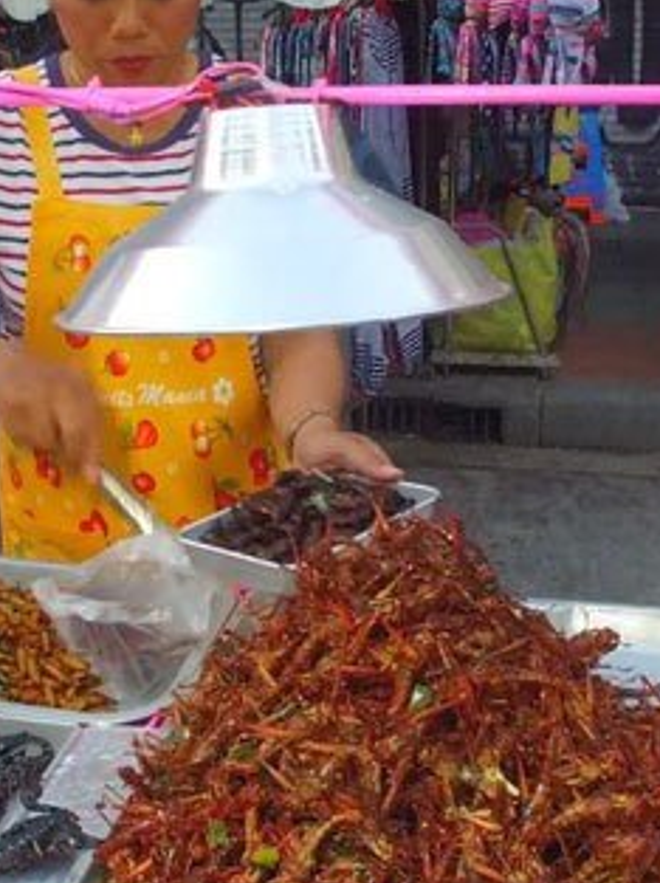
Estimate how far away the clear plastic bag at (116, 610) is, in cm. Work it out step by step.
Endpoints: (62, 567), (169, 696)
Physical size ≈ 26.3 cm
Apparent size = sqrt((169 - 62)^2 + (696 - 567)^2) = 168 px
Focal length ≈ 1330 px
Distance = focal length * physical size / apparent size = 1330 * 26.3 / 168 = 208.2 cm
